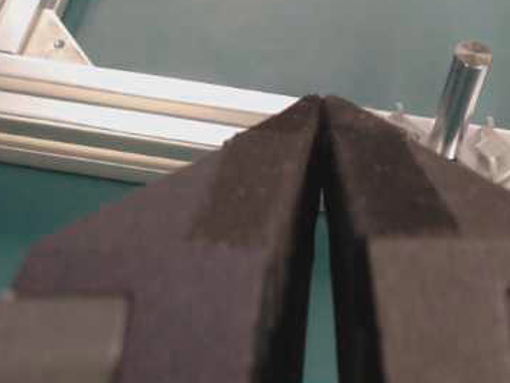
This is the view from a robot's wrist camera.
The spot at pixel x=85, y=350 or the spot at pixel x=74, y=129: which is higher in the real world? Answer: spot at pixel x=85, y=350
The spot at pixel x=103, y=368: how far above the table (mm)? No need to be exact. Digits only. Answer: 236
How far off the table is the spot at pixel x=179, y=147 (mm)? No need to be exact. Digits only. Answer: 23
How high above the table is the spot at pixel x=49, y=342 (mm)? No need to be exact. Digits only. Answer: 235
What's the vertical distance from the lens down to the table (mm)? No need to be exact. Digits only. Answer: 292
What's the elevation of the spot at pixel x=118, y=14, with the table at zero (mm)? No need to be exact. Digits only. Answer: 0
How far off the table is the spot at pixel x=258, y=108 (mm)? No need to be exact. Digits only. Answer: 27
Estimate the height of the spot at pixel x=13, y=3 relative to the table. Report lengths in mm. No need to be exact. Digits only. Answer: 25
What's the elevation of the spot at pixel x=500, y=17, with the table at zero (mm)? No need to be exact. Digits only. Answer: 0
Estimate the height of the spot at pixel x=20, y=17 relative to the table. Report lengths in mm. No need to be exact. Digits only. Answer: 25
